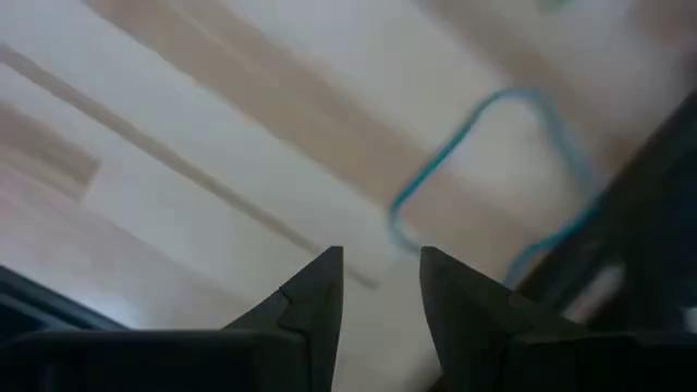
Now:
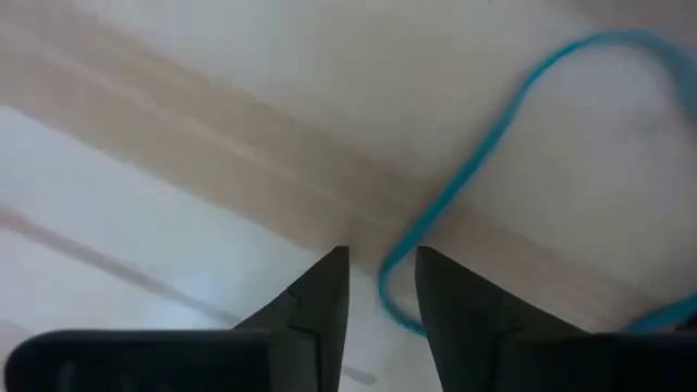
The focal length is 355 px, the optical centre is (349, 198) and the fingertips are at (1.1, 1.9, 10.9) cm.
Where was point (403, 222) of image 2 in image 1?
[409, 174]
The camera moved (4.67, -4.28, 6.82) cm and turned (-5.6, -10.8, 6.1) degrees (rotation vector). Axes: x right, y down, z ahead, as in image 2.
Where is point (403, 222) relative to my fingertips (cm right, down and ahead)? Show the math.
In image 1: (409, 174)
Lens distortion: small
Without the rotation = (409, 174) rotated by (5.6, 10.8, -6.1) degrees = (477, 126)
Parallax in y = 126 - 222 = -96 px
Pixels from centre = 126 - 198 = -72 px
Depth = (focal length * move down - pixels from centre * move ahead) / parallax = (355 * (-4.28) - (-72) * 6.82) / (-96) = (-1519.4 - (-491.04)) / (-96) = -1028.36 / (-96) = 10.7 cm
Right of the camera = (x - centre x) * depth / focal length = (403 - 349) * 10.7 / 355 = 1.6 cm
Down from the camera = (y - centre y) * depth / focal length = (222 - 198) * 10.7 / 355 = 0.7 cm
Offset = (right, down, depth) - fingertips = (1.6, 0.7, 10.7) - (1.1, 1.9, 10.9) = (0.5, -1.2, -0.2) cm
Would the fingertips close on that exact spot? maybe
